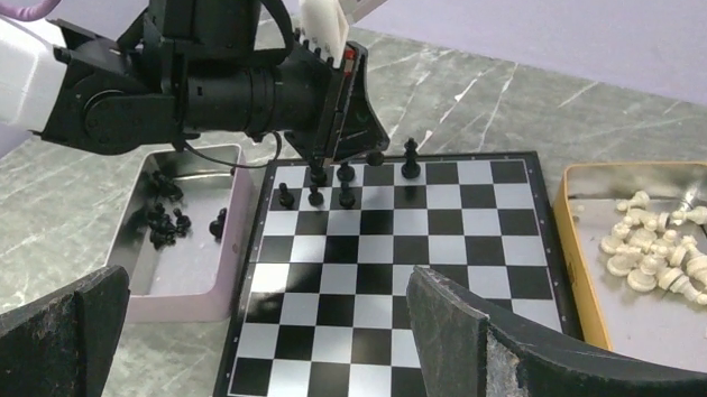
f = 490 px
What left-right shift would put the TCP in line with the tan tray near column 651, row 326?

About 29.0 cm right, I think.

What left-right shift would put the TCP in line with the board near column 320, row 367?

About 3.4 cm right, I think.

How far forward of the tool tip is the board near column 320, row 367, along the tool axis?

Close to 7.8 cm.

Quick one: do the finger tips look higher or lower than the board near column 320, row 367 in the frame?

The finger tips are higher in the frame.

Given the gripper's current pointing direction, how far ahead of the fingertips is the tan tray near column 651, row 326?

Roughly 9.6 cm.

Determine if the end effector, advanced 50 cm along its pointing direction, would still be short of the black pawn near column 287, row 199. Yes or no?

no

